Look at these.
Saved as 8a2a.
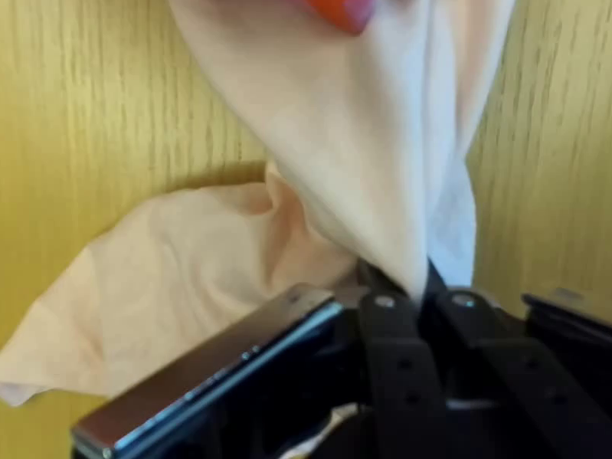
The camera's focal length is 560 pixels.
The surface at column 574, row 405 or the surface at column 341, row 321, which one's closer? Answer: Pretty sure it's the surface at column 574, row 405.
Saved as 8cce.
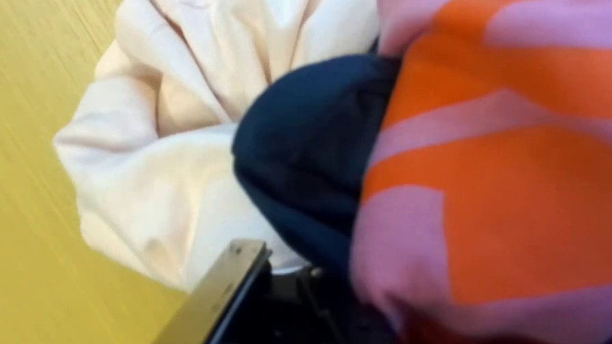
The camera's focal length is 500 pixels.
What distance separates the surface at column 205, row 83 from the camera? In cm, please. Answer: Maybe 23.3cm.
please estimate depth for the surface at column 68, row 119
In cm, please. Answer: Roughly 30.0cm.
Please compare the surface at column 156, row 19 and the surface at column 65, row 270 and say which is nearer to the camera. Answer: The surface at column 156, row 19 sits closer.
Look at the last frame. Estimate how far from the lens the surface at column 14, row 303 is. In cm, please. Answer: It's roughly 35.5cm from the lens.
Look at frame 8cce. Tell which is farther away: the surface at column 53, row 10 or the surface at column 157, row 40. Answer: The surface at column 53, row 10, I'd say.
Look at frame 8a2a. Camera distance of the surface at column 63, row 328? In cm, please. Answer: Roughly 23.9cm from the viewpoint.
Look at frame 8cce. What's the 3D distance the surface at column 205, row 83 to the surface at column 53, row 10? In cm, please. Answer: They're about 11.5cm apart.
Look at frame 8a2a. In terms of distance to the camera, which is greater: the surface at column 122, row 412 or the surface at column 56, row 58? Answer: the surface at column 56, row 58
